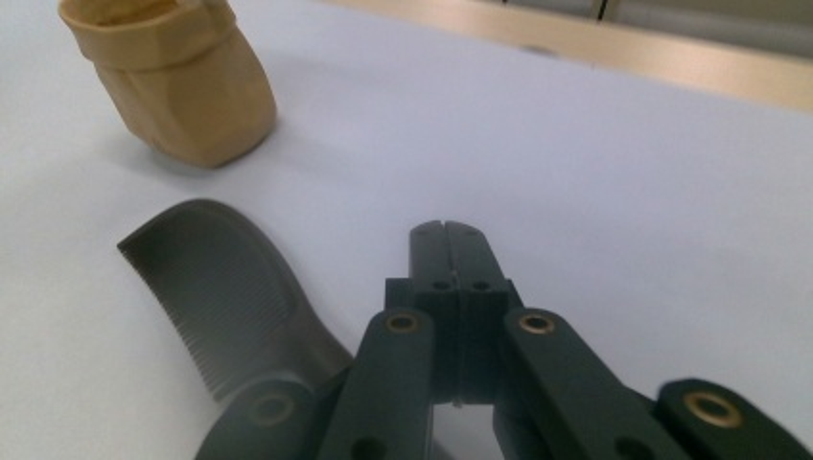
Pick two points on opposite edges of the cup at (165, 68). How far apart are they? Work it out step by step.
True size ≈ 7.6 cm
Edge pixels: (112, 101), (237, 26)
Apparent size = sqrt((237 - 112)^2 + (101 - 26)^2) = 146 px
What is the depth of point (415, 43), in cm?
30.3
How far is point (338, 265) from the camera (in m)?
0.19
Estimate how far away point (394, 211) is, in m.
0.20
